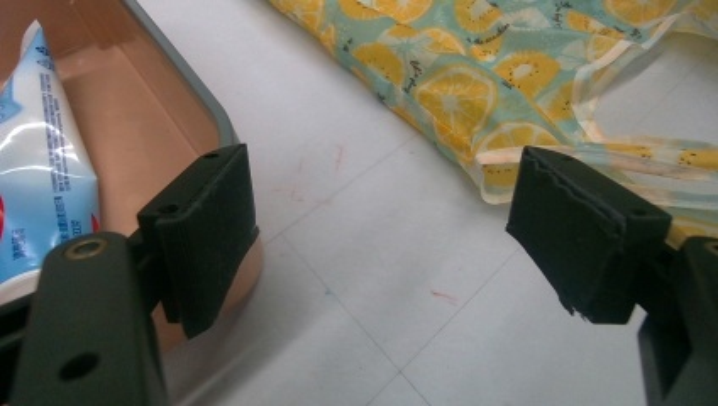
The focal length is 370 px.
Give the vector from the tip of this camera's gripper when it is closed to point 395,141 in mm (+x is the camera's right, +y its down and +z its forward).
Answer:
(18, -35, 129)

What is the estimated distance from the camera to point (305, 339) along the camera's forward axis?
172mm

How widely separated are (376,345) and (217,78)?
216 mm

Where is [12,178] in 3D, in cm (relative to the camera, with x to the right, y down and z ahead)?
(-16.7, -1.2, 17.6)

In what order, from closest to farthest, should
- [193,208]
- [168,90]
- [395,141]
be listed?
1. [193,208]
2. [168,90]
3. [395,141]

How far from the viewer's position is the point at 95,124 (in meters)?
0.24

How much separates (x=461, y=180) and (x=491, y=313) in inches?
3.14

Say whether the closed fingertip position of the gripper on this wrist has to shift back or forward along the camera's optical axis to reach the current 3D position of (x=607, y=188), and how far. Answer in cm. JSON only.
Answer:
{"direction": "back", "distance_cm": 2.6}

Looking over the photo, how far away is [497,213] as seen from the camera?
20.8cm

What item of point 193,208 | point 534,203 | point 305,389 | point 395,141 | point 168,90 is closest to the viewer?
point 193,208

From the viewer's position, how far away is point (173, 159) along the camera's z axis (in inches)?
8.81

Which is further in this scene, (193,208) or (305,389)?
(305,389)

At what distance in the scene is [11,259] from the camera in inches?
5.98

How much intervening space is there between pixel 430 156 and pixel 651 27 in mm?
235

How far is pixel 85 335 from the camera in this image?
5.2 cm

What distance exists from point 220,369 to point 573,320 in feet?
0.55

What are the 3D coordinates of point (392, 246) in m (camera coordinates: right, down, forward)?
(0.018, 0.023, 0.197)

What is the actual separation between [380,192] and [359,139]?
42 mm

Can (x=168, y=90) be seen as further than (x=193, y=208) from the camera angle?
Yes

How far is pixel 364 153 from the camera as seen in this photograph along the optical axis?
0.23m

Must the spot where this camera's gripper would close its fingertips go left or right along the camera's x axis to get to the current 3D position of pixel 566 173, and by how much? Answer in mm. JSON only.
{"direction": "right", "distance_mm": 46}

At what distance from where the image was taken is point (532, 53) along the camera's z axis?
276mm

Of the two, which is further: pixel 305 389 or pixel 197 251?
pixel 305 389

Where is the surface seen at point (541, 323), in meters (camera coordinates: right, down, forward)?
(0.088, 0.058, 0.176)

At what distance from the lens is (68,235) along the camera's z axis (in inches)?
6.56

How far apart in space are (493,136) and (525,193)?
10.7 cm

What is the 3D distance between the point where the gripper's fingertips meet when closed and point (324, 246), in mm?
97
